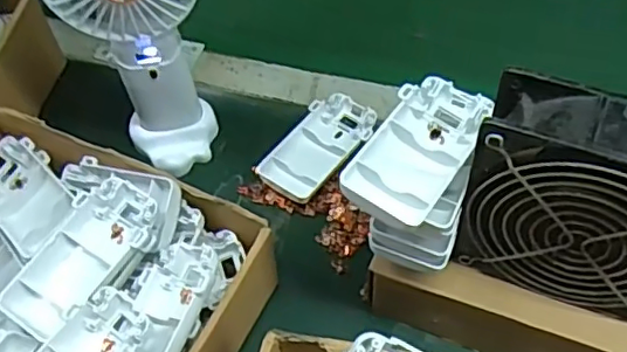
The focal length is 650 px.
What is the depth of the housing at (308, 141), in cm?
47.9
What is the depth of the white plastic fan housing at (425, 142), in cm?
33.7
